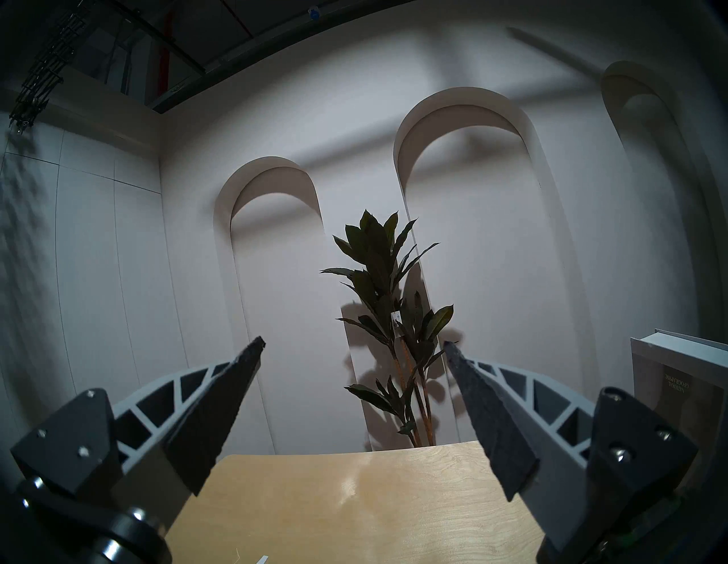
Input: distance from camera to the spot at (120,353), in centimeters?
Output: Approx. 139 centimeters
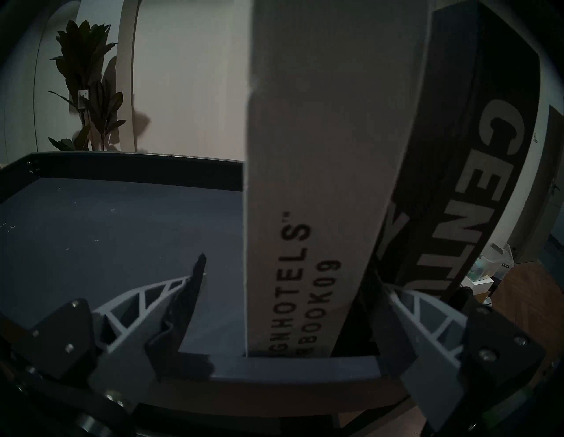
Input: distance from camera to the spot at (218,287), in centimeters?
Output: Approx. 20 centimeters
